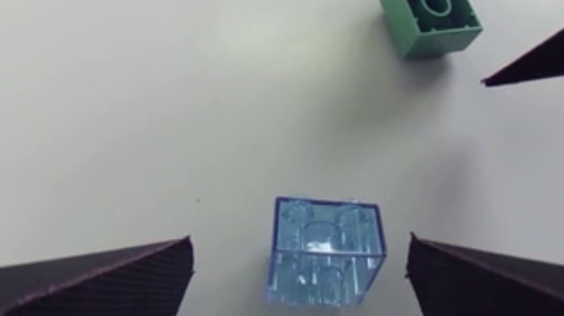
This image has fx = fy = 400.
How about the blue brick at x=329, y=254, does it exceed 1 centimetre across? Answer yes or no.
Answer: Yes.
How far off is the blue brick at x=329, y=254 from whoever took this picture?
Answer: The z-distance from the camera to the blue brick at x=329, y=254 is 11.2 centimetres.
